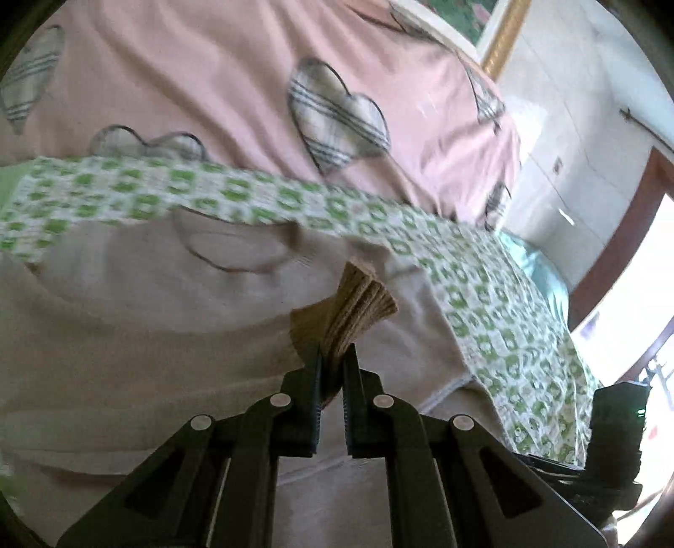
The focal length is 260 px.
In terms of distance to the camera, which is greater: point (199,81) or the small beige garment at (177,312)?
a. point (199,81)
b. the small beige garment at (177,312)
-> a.
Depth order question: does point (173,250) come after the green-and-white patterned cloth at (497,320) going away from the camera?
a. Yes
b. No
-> b.
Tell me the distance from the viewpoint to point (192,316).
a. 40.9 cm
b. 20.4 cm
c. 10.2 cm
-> b.
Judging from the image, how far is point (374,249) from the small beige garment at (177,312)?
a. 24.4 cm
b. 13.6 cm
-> a.
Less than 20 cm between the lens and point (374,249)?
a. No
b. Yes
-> a.
